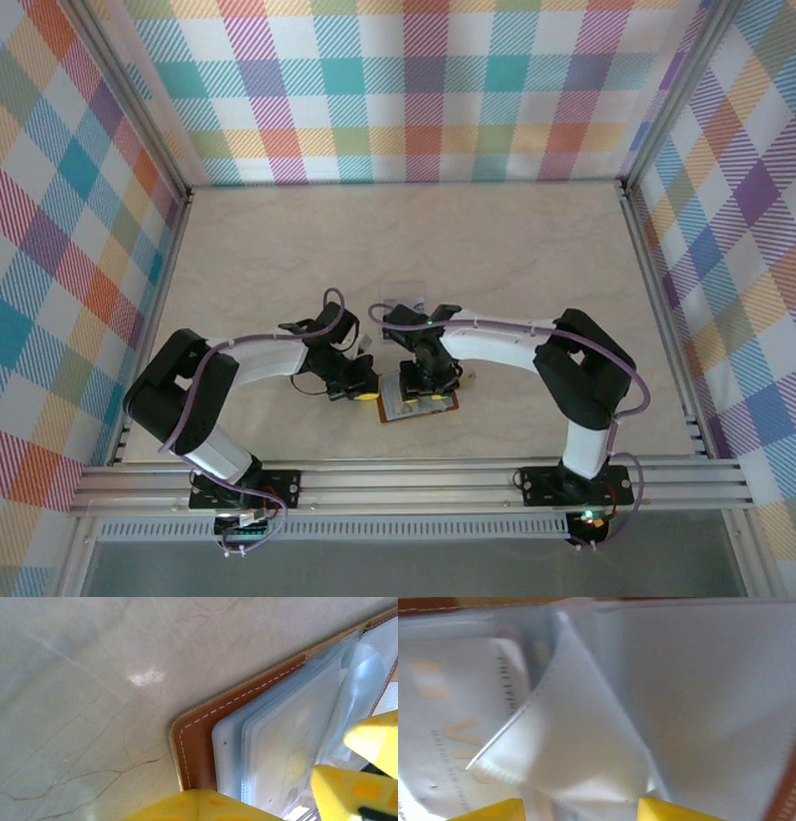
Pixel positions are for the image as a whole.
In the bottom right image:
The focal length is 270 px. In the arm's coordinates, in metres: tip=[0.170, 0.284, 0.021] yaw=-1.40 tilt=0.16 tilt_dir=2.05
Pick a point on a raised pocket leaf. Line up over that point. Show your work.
Raised pocket leaf: pixel (566, 731)
Spot straight below the gripper: (582, 803)
Error right in the picture ≈ -0.005 m
Error up in the picture ≈ 0.031 m
Picture right, in the arm's axes = (cos(yaw), sin(yaw)) = (cos(-1.40), sin(-1.40)) = (0.170, -0.985)
Picture up, in the arm's axes = (-sin(yaw), cos(yaw)) = (0.985, 0.170)
Move = error right * picture right + error up * picture up = -0.005 * (0.170, -0.985) + 0.031 * (0.985, 0.170) = (0.030, 0.010) m
Goal = tip + move = (0.170, 0.284) + (0.030, 0.010) = (0.200, 0.294) m
Distance to move = sqrt(0.030^2 + 0.010^2) = 0.032 m
Lined up to begin with (within 0.02 m)? 0.032 >= 0.02, so no
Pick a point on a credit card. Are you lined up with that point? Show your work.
Credit card: pixel (444, 724)
Spot straight below the gripper: (582, 803)
Error right in the picture ≈ -0.049 m
Error up in the picture ≈ 0.028 m
Picture right, in the arm's axes = (cos(yaw), sin(yaw)) = (cos(-1.40), sin(-1.40)) = (0.170, -0.985)
Picture up, in the arm's axes = (-sin(yaw), cos(yaw)) = (0.985, 0.170)
Move = error right * picture right + error up * picture up = -0.049 * (0.170, -0.985) + 0.028 * (0.985, 0.170) = (0.019, 0.053) m
Goal = tip + move = (0.170, 0.284) + (0.019, 0.053) = (0.189, 0.337) m
Distance to move = sqrt(0.019^2 + 0.053^2) = 0.056 m
Lined up (within 0.02 m)? 0.056 >= 0.02, so no
